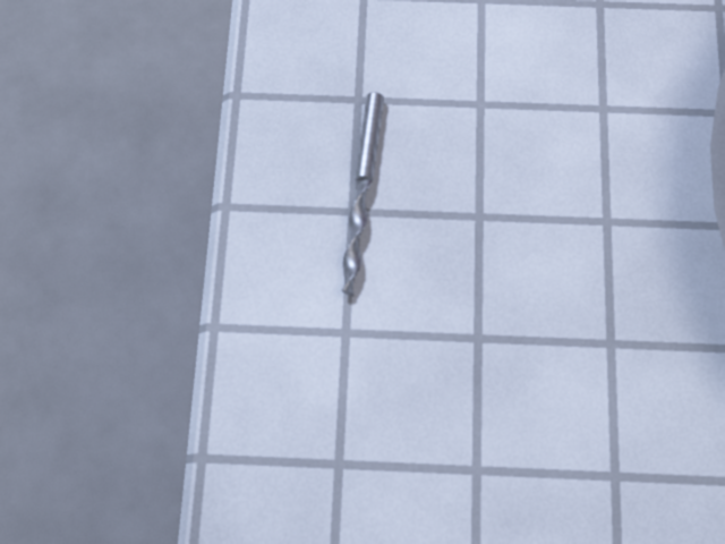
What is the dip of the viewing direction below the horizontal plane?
69 degrees
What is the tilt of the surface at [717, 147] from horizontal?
1 degree
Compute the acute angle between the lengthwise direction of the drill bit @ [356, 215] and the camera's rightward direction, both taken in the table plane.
83 degrees
